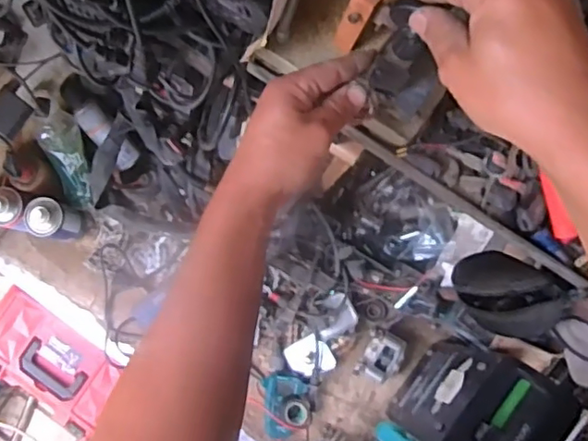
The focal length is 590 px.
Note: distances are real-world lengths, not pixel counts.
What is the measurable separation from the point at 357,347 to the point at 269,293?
0.177 m

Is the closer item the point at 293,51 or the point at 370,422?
the point at 293,51

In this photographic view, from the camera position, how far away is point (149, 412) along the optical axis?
34.8 cm

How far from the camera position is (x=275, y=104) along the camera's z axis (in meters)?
0.408

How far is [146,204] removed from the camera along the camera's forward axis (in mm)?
1030

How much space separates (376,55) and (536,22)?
0.157m

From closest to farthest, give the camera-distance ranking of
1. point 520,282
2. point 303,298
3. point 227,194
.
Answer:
point 227,194
point 520,282
point 303,298

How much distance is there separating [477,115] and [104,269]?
840mm

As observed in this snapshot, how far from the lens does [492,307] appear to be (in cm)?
62.7

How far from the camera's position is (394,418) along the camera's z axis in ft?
3.301

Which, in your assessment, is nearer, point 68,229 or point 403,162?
point 403,162

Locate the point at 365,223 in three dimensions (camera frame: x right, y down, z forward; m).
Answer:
(0.120, 0.004, 1.048)

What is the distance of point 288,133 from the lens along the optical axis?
40.3 centimetres

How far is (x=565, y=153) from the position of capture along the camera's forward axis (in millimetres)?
306

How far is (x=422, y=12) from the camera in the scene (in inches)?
14.52

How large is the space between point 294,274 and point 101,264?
35.0 cm

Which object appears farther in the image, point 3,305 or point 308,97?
point 3,305

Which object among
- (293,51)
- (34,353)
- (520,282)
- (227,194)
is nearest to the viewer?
(227,194)

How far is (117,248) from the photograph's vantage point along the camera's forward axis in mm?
1034

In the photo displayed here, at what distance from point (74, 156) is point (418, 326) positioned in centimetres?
66.6

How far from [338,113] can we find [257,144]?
6.5 cm

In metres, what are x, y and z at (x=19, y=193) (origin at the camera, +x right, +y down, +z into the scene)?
(-0.439, -0.043, 0.887)

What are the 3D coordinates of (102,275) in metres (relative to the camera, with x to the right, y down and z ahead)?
(-0.349, 0.100, 1.034)
